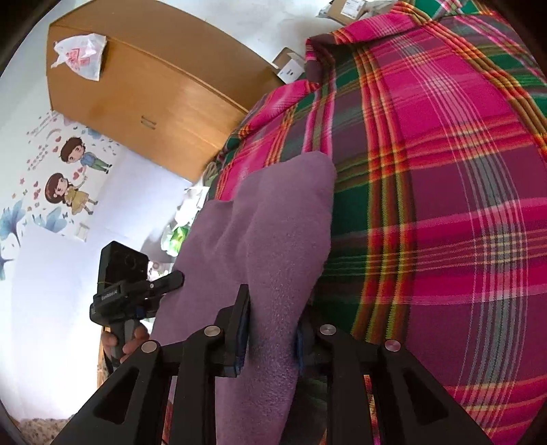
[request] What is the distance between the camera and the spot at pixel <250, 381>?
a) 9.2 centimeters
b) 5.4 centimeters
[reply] a
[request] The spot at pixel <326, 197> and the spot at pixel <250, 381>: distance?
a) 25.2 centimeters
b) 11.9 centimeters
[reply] b
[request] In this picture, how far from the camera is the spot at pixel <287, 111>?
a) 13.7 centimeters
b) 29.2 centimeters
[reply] b
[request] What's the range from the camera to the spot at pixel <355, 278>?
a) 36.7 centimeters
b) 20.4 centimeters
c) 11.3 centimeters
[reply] c
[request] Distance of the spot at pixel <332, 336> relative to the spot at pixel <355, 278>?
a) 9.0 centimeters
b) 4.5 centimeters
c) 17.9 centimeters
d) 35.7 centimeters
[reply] b
